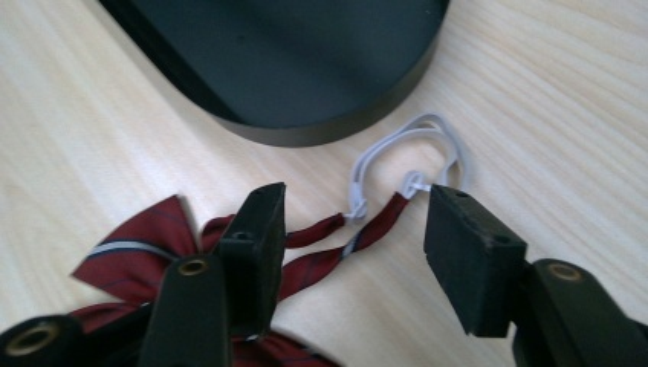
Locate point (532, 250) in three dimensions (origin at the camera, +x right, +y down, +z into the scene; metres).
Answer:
(0.094, 0.030, 0.149)

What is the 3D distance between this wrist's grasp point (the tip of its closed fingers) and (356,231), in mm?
52

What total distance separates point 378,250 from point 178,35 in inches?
6.63

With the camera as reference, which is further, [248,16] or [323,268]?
[248,16]

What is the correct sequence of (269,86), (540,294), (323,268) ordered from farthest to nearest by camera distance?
(269,86) > (323,268) > (540,294)

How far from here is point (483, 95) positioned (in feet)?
0.544

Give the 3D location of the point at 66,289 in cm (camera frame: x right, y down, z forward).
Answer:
(-13.8, 5.7, 17.8)

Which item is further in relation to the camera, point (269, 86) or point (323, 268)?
point (269, 86)

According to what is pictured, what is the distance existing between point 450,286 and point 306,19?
16.0 centimetres

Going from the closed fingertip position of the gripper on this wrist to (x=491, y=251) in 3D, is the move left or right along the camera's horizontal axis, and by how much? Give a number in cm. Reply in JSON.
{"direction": "right", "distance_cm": 2.6}

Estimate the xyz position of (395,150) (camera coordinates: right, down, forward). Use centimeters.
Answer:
(3.6, -1.6, 16.7)

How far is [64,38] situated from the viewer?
0.212m

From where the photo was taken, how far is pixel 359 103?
0.171 meters

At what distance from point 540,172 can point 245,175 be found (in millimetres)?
144

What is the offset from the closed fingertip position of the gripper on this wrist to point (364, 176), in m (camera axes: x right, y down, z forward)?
(0.012, -0.010, 0.054)

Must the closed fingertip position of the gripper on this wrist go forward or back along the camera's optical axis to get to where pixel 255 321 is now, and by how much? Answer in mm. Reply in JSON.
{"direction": "back", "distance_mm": 38}

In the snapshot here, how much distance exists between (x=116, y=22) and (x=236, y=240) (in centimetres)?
19.7

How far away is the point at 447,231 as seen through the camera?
8.9 cm

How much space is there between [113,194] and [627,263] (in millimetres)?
253

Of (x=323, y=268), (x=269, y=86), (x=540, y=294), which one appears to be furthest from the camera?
(x=269, y=86)

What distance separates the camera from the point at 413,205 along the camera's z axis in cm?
16.1

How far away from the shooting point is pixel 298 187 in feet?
0.558

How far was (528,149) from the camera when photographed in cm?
15.8

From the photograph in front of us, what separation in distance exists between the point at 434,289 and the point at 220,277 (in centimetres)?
11.6

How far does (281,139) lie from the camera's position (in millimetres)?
163

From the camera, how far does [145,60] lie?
199 millimetres
